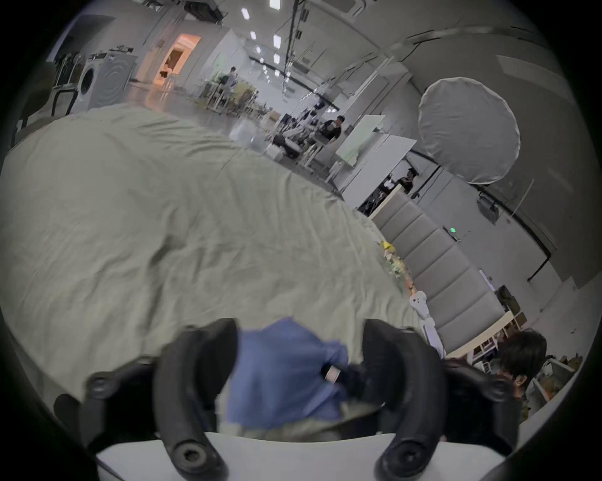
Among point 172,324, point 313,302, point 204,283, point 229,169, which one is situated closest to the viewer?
point 172,324

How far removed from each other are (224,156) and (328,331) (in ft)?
2.62

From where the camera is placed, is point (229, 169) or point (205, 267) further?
point (229, 169)

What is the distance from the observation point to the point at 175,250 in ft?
0.98

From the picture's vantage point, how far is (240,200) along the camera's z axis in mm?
550

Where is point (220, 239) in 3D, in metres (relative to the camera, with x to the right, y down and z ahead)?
(-0.190, -0.005, 0.393)

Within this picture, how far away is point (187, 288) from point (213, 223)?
19.6 centimetres

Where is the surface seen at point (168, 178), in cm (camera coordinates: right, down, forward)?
(-38.4, -18.1, 40.3)

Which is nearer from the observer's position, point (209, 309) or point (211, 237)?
point (209, 309)

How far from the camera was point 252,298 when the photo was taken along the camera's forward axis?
13.34 inches

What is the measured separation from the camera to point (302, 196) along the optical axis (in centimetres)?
84.6

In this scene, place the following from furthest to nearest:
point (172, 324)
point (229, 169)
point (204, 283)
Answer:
point (229, 169) > point (204, 283) > point (172, 324)

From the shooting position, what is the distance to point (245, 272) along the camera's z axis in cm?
37.3

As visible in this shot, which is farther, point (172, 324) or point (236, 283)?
point (236, 283)

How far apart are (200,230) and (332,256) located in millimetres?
447

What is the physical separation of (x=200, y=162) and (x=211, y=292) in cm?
52.0

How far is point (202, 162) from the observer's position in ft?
1.87

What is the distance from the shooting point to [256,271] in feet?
1.29

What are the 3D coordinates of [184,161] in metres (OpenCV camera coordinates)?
(-0.412, -0.282, 0.503)

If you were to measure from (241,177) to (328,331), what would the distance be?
626 mm

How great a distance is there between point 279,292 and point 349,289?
0.880ft

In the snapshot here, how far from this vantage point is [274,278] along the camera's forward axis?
415 millimetres

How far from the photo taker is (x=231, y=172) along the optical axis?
0.64 m
